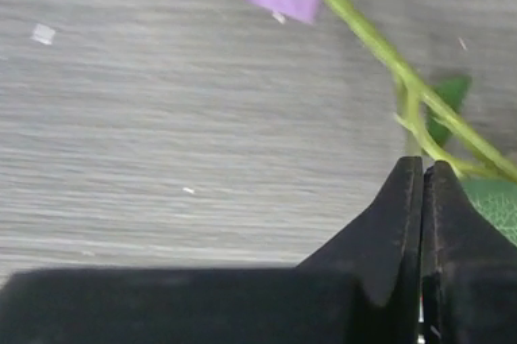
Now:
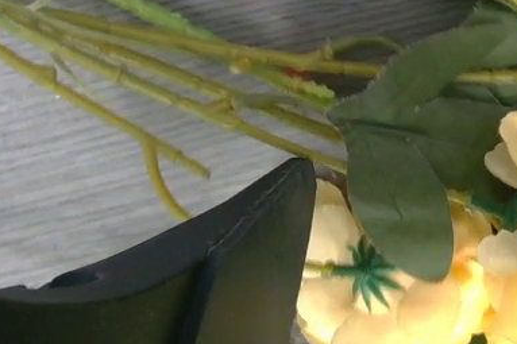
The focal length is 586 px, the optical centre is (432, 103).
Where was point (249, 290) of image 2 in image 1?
on the gripper
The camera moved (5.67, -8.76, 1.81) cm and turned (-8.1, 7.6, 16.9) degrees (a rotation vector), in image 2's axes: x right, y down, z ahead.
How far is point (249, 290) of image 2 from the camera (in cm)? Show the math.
Match in image 1: it moves with the camera, so can't triangulate
Estimated depth ~ 9.6 cm
